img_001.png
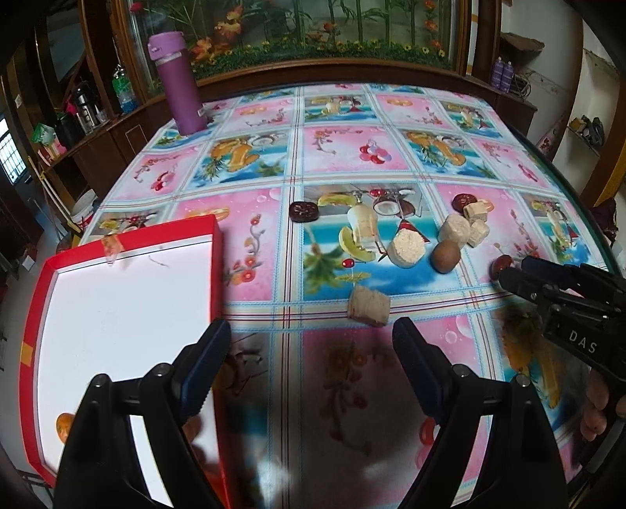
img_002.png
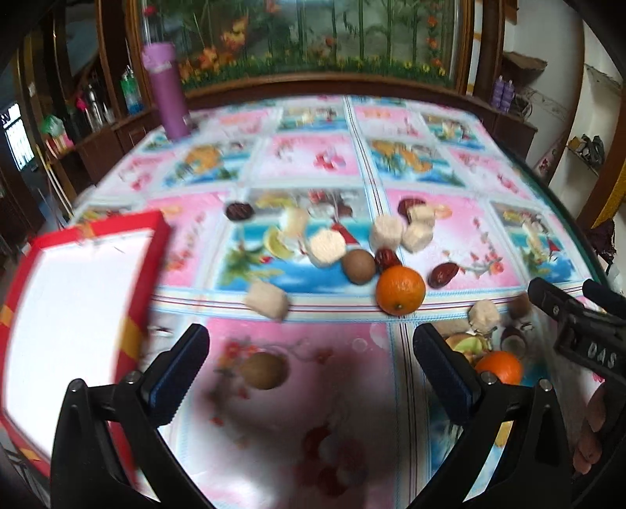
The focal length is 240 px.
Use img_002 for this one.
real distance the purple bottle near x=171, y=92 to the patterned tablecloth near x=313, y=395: 51.8 centimeters
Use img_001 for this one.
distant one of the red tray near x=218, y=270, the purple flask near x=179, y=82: the purple flask
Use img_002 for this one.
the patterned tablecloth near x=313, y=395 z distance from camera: 12.2 centimeters
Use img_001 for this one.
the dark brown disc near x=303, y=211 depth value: 20.0 centimeters
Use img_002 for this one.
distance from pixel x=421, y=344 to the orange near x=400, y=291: 4.2 centimeters
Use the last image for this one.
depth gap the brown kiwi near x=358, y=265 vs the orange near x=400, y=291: 2.5 centimeters
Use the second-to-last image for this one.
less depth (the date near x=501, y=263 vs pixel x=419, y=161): the date near x=501, y=263
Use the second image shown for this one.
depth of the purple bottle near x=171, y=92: 32.1 centimeters
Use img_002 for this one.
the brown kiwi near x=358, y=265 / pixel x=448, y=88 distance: 145.0 centimeters
